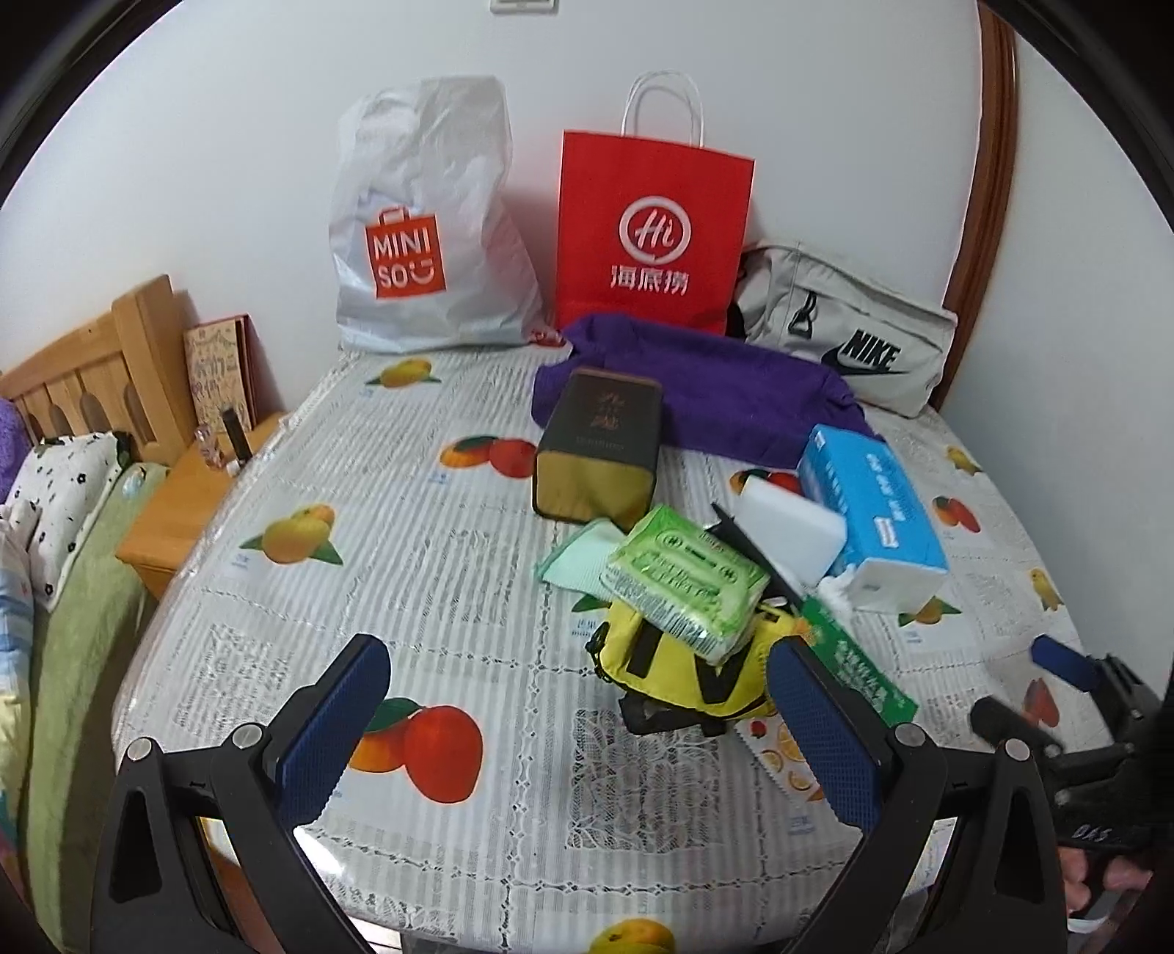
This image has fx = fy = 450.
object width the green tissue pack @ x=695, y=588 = 5.4 centimetres
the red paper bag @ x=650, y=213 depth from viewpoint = 44.4 centimetres
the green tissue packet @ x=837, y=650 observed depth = 22.5 centimetres
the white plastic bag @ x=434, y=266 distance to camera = 40.6 centimetres
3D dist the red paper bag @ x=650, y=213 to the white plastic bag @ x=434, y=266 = 25.7 centimetres
